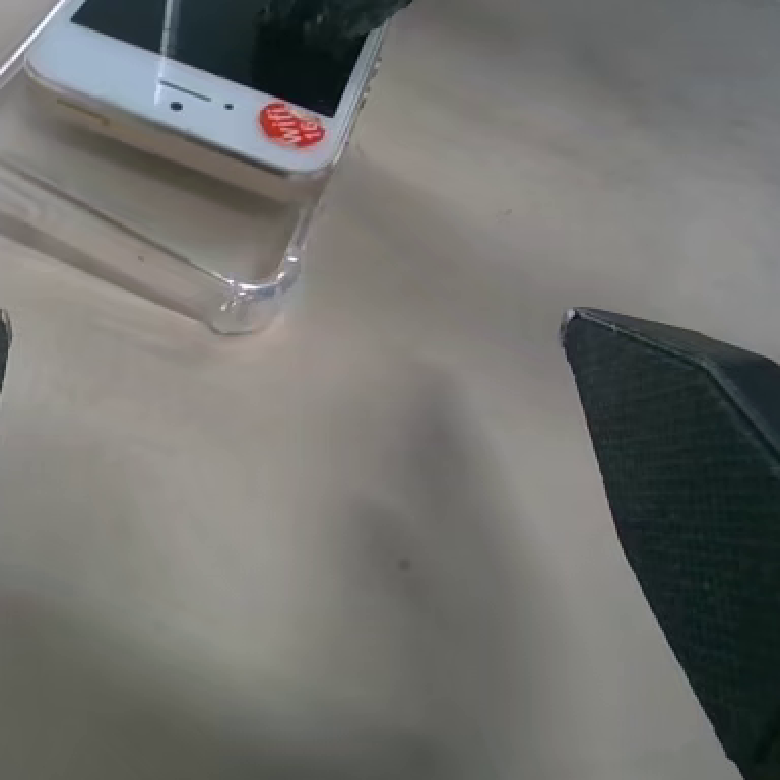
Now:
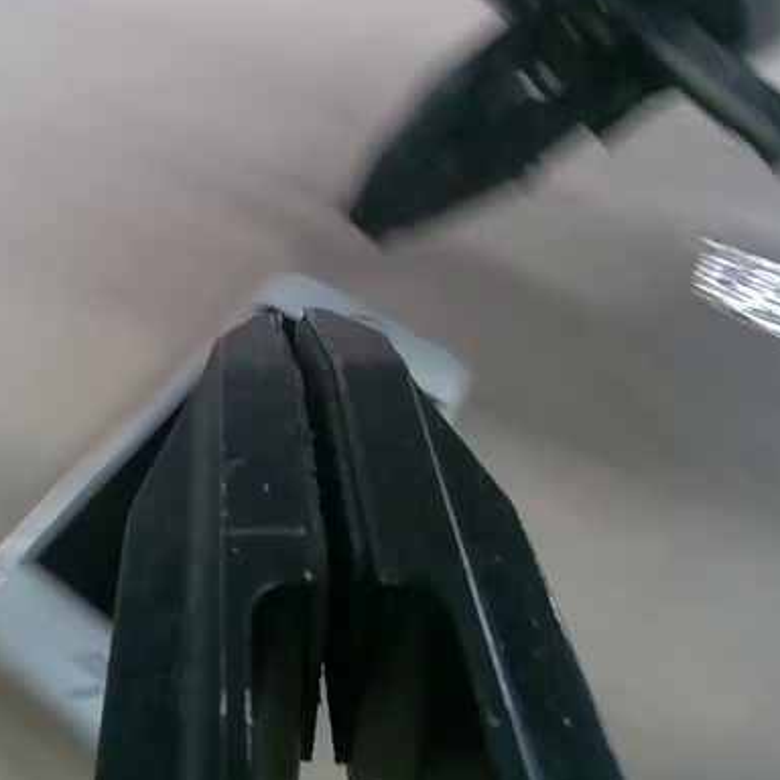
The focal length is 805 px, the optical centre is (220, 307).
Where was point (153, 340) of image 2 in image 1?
out of view
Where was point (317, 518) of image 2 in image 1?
on the gripper
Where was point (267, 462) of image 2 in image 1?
on the gripper
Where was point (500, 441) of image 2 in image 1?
[442, 54]
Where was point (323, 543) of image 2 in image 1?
on the gripper
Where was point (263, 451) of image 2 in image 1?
on the gripper
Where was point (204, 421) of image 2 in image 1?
on the gripper
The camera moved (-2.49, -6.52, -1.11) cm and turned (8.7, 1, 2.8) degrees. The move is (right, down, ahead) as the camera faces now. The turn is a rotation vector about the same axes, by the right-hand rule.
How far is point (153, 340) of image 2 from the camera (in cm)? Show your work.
Same point in image 1: out of view, so can't triangulate
Depth by eye ≈ 20.7 cm
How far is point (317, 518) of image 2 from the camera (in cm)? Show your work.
Same point in image 1: it moves with the camera, so can't triangulate
Depth by eye ≈ 6.2 cm
